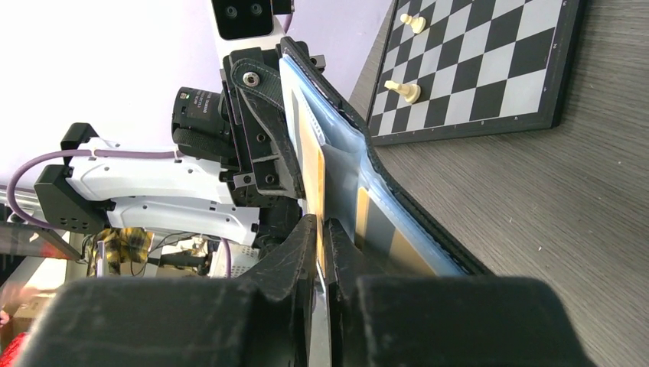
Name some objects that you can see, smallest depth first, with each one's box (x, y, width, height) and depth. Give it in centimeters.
1. black and white chessboard: [367, 0, 218, 145]; 32.6 cm
2. cream chess pawn: [384, 80, 37, 24]; 41.7 cm
3. cream chess pawn: [400, 14, 26, 20]; 44.4 cm

